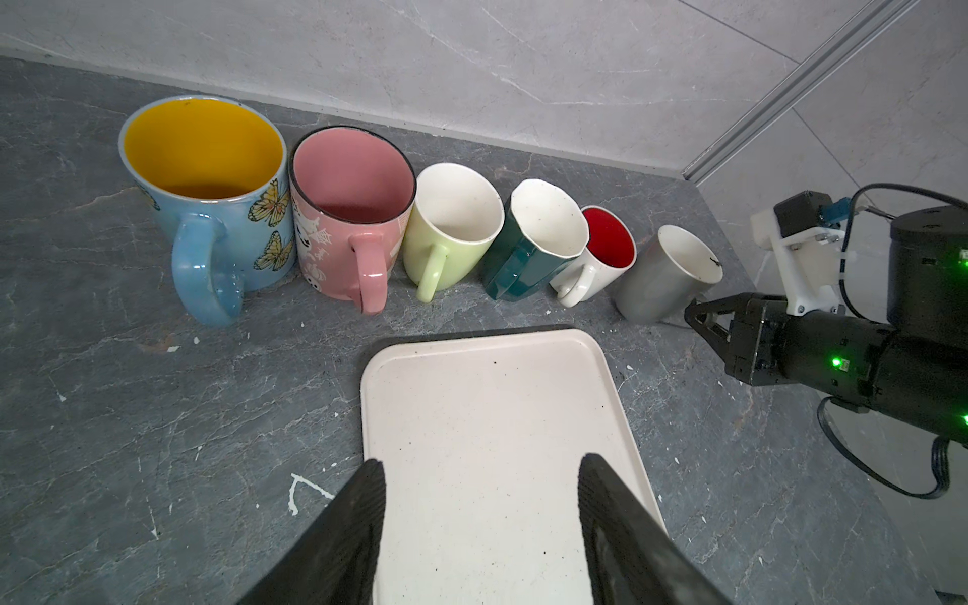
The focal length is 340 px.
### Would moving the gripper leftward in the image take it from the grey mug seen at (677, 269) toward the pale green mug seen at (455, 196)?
yes

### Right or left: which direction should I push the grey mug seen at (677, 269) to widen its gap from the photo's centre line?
right

